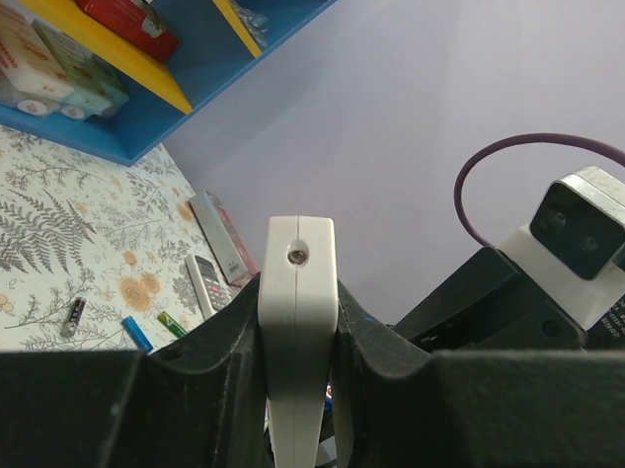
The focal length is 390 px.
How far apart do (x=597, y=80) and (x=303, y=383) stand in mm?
880

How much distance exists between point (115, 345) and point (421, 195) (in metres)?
0.620

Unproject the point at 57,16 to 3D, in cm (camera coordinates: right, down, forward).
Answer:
(-23.8, -20.3, 35.3)

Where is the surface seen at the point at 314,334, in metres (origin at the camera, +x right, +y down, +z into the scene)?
(0.000, 0.024, 0.094)

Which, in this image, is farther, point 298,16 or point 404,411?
point 298,16

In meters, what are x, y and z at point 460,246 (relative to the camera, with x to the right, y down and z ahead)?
(0.298, 0.025, 0.785)

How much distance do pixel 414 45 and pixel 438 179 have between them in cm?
27.1

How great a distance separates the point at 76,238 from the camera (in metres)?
0.409

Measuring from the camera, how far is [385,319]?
81.5cm

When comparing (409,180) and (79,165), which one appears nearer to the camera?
(79,165)

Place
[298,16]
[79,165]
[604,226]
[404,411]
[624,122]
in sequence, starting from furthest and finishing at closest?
[624,122]
[298,16]
[79,165]
[604,226]
[404,411]

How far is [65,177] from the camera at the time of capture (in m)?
0.456

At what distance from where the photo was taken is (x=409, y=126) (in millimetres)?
787

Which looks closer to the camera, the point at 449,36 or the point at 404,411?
the point at 404,411

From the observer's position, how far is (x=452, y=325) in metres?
0.199

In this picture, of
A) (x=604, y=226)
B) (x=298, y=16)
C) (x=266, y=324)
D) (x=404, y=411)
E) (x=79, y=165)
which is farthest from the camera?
(x=298, y=16)

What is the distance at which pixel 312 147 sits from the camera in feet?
2.687

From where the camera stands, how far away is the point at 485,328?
0.202m

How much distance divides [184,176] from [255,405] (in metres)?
0.777

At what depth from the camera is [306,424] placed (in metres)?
0.136

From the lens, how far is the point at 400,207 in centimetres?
79.9

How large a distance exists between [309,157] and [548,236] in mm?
653

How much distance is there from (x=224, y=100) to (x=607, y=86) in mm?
750
